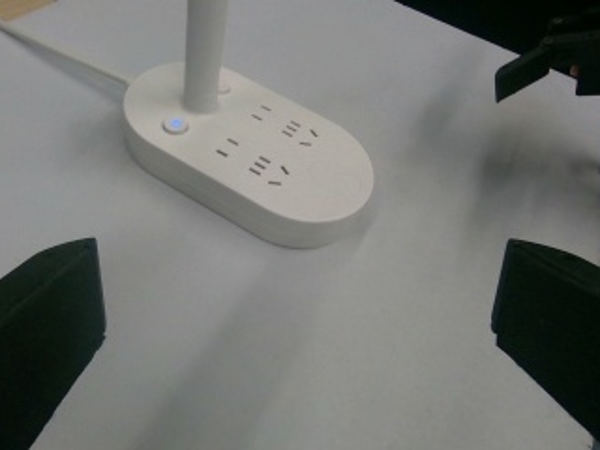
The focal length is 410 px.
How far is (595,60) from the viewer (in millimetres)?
296

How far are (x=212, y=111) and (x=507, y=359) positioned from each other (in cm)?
24.2

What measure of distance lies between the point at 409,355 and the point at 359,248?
7.3cm

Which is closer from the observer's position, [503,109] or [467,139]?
[467,139]

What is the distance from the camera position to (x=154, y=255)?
9.25 inches

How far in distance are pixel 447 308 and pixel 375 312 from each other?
50 millimetres

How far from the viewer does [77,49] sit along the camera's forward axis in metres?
0.32

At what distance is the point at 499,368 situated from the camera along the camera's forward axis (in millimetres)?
254

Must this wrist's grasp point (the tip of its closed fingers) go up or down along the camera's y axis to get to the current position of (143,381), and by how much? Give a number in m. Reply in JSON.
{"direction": "down", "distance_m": 0.071}

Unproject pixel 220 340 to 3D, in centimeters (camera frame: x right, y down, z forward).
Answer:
(-4.4, 6.3, 21.8)

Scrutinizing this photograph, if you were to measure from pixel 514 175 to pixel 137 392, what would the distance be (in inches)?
13.25

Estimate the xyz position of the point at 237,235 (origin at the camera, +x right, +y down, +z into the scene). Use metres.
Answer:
(-0.041, 0.007, 0.258)

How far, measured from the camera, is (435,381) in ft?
0.78

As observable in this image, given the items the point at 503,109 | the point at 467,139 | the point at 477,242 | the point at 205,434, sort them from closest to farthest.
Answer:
the point at 205,434, the point at 477,242, the point at 467,139, the point at 503,109

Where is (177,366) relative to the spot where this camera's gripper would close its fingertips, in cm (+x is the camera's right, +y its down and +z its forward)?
(-6.2, 6.6, 9.0)

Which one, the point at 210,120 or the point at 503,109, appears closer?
the point at 210,120

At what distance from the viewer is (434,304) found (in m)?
0.27

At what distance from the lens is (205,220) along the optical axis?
10.16 inches

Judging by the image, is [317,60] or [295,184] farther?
[317,60]

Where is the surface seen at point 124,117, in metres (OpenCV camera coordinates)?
(-0.114, -0.070, 0.253)

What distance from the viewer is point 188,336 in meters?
0.21

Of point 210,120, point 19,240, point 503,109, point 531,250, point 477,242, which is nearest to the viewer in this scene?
point 531,250

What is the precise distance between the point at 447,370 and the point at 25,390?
0.758ft

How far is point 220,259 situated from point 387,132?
192 mm

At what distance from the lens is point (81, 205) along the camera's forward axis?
0.24 m

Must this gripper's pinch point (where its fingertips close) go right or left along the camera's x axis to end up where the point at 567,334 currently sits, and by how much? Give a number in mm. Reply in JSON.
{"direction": "right", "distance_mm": 49}

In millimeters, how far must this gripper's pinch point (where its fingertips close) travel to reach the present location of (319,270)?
148
